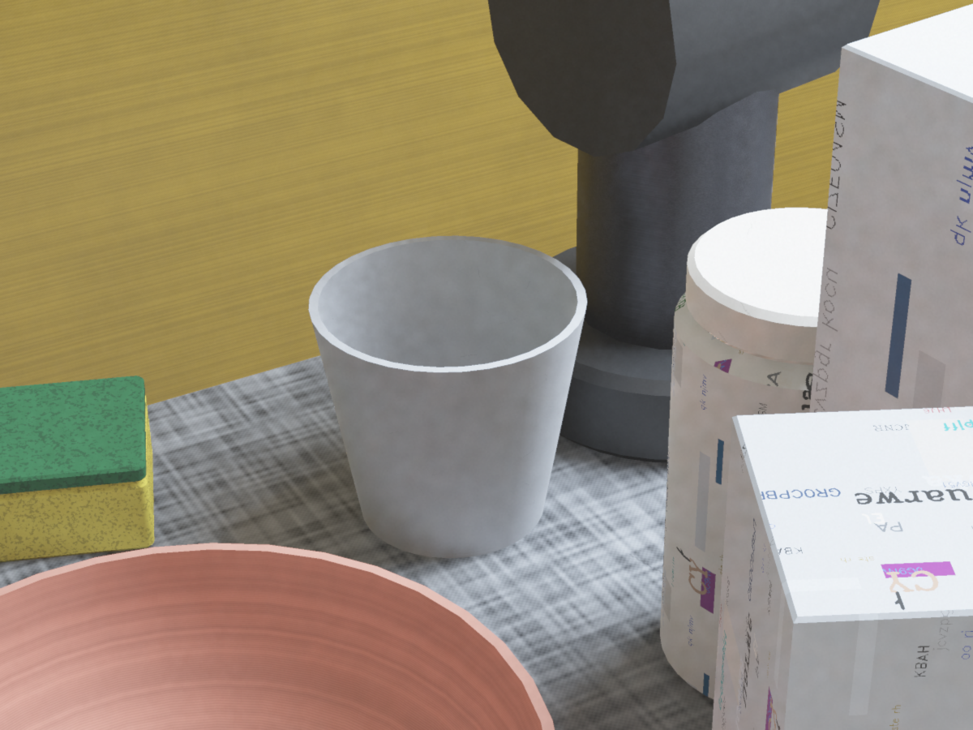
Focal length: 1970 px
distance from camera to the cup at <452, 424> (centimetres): 62.6
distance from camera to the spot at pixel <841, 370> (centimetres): 48.5
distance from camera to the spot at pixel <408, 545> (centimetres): 66.6
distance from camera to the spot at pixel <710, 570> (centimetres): 57.1
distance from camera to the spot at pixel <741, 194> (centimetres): 68.8
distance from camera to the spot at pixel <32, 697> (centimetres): 54.9
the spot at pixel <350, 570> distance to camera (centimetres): 54.9
